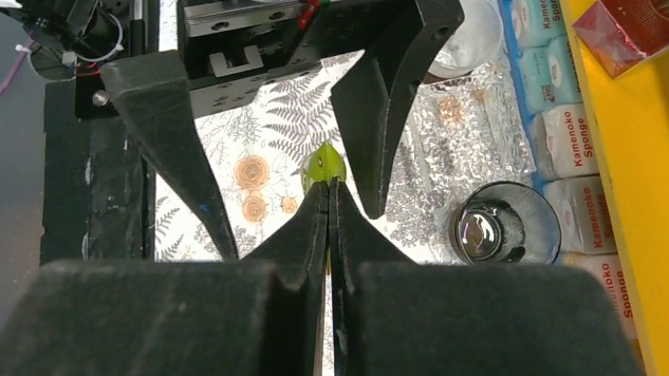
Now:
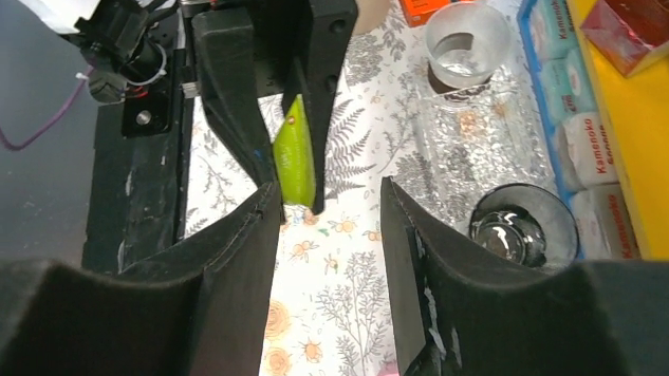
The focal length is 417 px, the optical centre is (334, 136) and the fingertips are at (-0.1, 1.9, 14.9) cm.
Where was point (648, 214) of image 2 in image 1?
[627, 216]
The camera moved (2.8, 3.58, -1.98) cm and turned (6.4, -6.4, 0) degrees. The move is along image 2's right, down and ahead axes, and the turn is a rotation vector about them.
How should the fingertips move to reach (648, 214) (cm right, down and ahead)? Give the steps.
In image 1: (627, 216)
Lens distortion: small
With the camera's turn undone = (627, 216) rotated by (-6.4, 6.4, 0) degrees = (714, 276)
Shift in x = 714 - 648 = 66 px
Pixels from centre = 714 - 334 = 380 px
Depth = (focal length * move right - pixels from centre * move ahead) / shift = (417 * 2.8 - 380 * (-1.98)) / 66 = (1167.6 - (-752.4)) / 66 = 1920 / 66 = 29.1 cm
Right of the camera ~ 22.3 cm
Down from the camera ~ 5.6 cm
Offset = (right, down, depth) - fingertips = (22.3, 5.6, 29.1) - (-0.1, 1.9, 14.9) = (22.4, 3.7, 14.2) cm
Between the fingers? no
